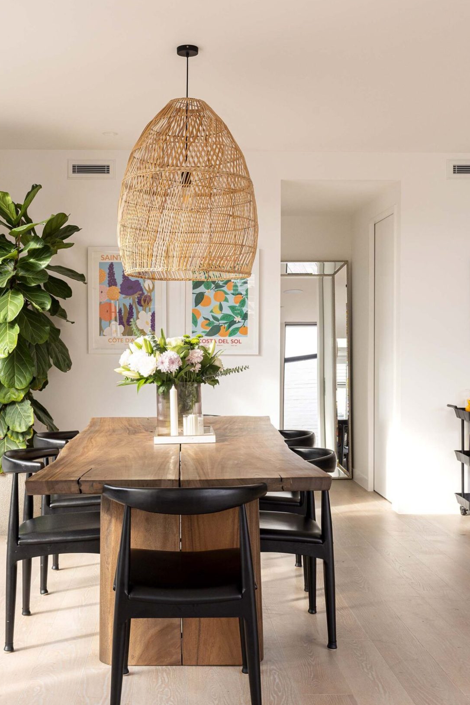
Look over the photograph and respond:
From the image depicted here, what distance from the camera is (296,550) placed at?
3193 mm

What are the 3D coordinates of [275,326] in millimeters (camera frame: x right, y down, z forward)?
(296, -195, 5906)

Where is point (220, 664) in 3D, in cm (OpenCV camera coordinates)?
(-6, 122, 307)

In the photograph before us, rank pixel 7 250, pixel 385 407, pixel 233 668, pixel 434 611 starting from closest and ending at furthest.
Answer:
pixel 233 668
pixel 434 611
pixel 7 250
pixel 385 407

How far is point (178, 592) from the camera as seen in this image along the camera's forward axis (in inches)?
100

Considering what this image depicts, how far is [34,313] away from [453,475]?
3.34 m

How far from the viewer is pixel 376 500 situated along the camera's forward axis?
6.42 meters

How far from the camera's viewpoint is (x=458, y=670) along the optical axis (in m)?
3.06

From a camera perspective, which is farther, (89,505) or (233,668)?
(89,505)

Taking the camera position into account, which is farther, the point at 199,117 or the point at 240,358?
the point at 240,358

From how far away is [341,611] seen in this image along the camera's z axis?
12.2ft

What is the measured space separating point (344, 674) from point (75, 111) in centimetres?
359

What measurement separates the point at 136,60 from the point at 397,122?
1987mm

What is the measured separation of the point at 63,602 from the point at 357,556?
179cm

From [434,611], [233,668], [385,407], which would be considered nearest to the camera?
[233,668]

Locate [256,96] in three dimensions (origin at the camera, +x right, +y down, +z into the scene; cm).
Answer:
(12, -149, 460)

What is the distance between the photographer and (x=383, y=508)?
6.11 metres

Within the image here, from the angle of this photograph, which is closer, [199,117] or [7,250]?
[199,117]

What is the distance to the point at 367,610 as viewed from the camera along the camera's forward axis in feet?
12.3

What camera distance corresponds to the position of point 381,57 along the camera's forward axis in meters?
4.00

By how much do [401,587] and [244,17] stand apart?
287cm

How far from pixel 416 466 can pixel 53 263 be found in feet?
10.2

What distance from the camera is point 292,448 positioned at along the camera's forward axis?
4022mm
